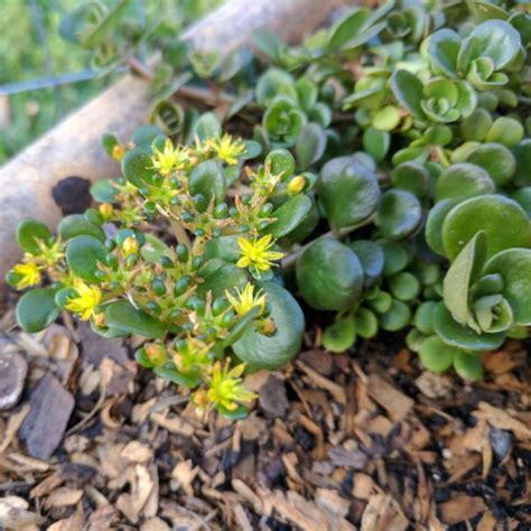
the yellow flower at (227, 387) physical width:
1.2cm
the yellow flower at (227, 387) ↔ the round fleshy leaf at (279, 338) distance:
2.6cm
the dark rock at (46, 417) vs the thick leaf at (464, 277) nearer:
the thick leaf
